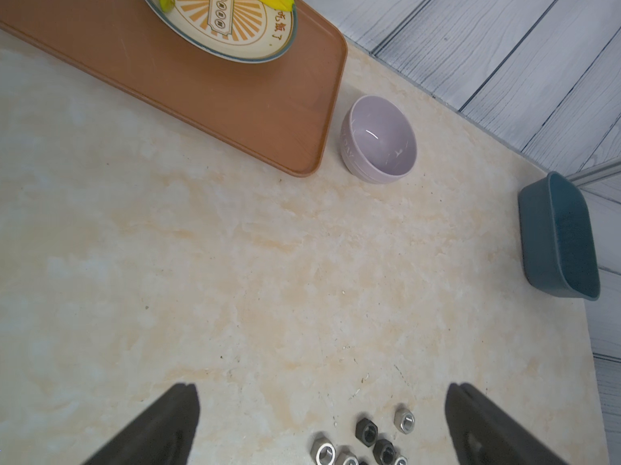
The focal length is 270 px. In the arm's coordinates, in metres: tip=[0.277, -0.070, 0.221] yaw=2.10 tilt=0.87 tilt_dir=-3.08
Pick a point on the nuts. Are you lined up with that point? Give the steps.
Nuts: pixel (366, 429)
Where the gripper would land if lowered vertically: (217, 346)
Error right in the picture ≈ 0.177 m
Error up in the picture ≈ -0.093 m
Picture right, in the arm's axes = (cos(yaw), sin(yaw)) = (cos(2.10), sin(2.10)) = (-0.505, 0.863)
Picture up, in the arm's axes = (-sin(yaw), cos(yaw)) = (-0.863, -0.505)
Move = error right * picture right + error up * picture up = 0.177 * (-0.505, 0.863) + (-0.093) * (-0.863, -0.505) = (-0.009, 0.200) m
Goal = tip + move = (0.277, -0.070) + (-0.009, 0.200) = (0.268, 0.130) m
Distance to move = sqrt((-0.009)^2 + 0.200^2) = 0.200 m
Lined up (within 0.02 m)? 0.200 >= 0.02, so no
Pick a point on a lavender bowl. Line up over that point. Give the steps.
Lavender bowl: pixel (380, 143)
Where the gripper would land if lowered vertically: (217, 346)
Error right in the picture ≈ 0.202 m
Error up in the picture ≈ 0.261 m
Picture right, in the arm's axes = (cos(yaw), sin(yaw)) = (cos(2.10), sin(2.10)) = (-0.505, 0.863)
Picture up, in the arm's axes = (-sin(yaw), cos(yaw)) = (-0.863, -0.505)
Move = error right * picture right + error up * picture up = 0.202 * (-0.505, 0.863) + 0.261 * (-0.863, -0.505) = (-0.327, 0.043) m
Goal = tip + move = (0.277, -0.070) + (-0.327, 0.043) = (-0.050, -0.027) m
Distance to move = sqrt((-0.327)^2 + 0.043^2) = 0.330 m
Lined up to begin with (within 0.02 m)? 0.330 >= 0.02, so no
